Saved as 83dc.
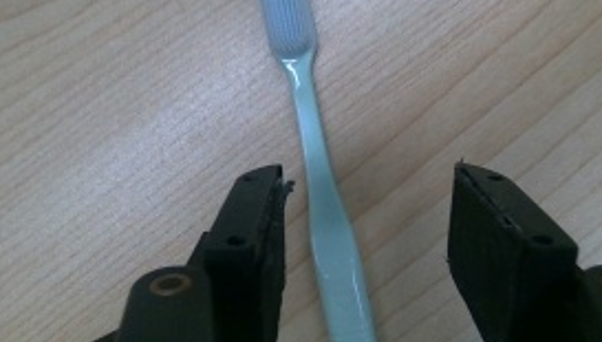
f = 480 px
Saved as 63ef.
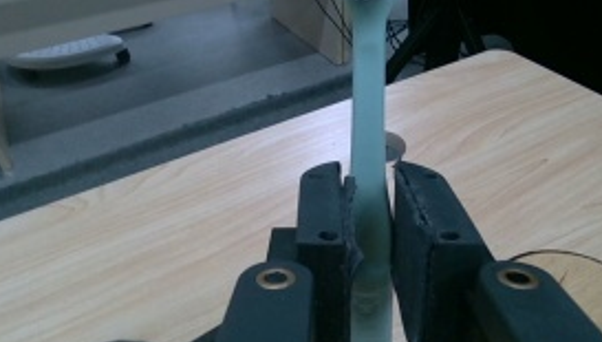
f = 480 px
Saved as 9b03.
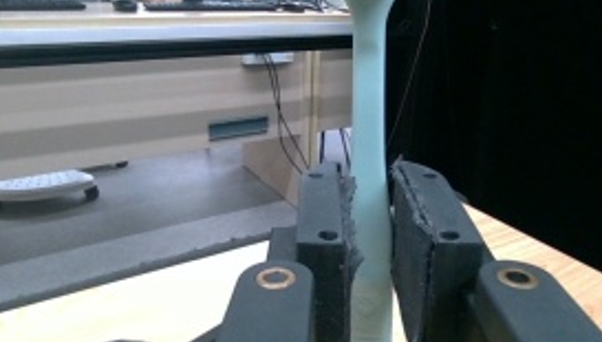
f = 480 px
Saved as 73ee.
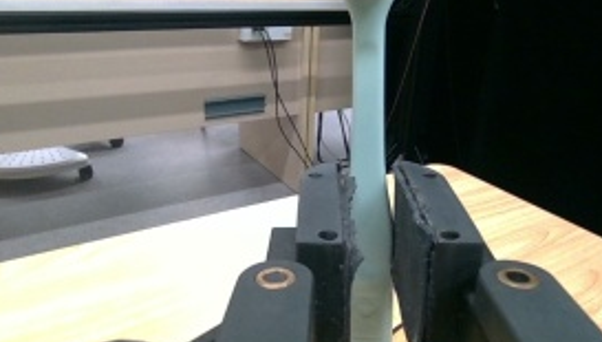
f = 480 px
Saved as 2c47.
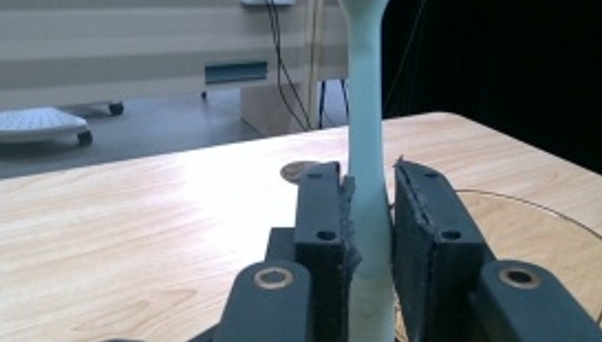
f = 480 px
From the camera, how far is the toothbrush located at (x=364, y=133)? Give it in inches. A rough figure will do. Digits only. 4
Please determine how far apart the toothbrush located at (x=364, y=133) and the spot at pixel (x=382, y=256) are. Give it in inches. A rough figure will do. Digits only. 1
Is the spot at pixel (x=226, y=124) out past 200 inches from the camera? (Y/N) N
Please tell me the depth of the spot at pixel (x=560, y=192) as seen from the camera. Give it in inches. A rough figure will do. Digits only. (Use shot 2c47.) 16
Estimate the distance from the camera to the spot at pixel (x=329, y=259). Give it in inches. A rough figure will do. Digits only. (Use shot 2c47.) 3
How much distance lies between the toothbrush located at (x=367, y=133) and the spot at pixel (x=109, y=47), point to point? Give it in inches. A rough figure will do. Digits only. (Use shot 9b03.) 43
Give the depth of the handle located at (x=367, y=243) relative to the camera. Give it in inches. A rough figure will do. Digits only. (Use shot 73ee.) 4
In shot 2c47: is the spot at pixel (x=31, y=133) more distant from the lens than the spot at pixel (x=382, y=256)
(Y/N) Y
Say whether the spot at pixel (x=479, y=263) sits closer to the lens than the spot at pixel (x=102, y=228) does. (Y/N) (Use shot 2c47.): Y
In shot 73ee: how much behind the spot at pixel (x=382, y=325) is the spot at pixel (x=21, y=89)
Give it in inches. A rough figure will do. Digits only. 47
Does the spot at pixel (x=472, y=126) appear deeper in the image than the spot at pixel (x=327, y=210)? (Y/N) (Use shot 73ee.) Y
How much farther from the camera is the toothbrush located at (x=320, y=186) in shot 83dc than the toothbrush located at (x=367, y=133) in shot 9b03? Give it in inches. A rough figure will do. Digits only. 1
